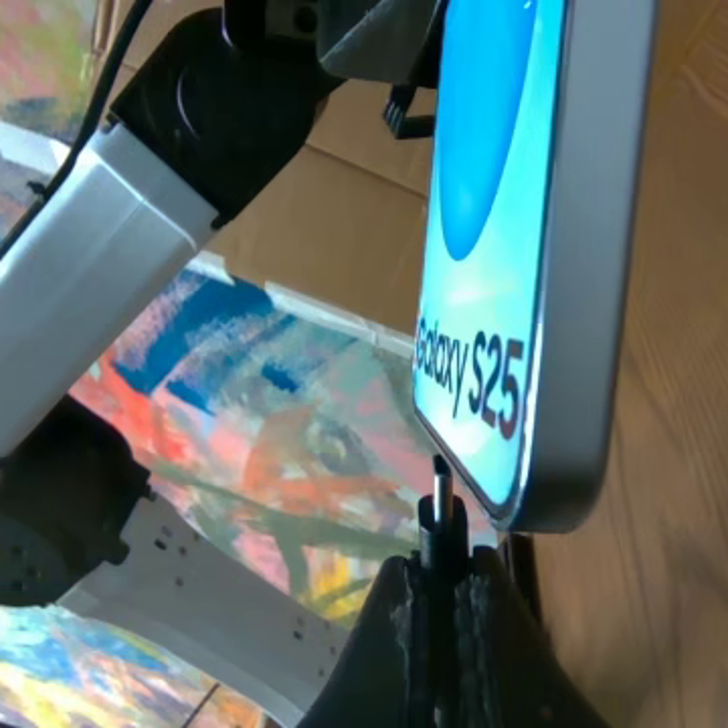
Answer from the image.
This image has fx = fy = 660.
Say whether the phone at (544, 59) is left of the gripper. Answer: no
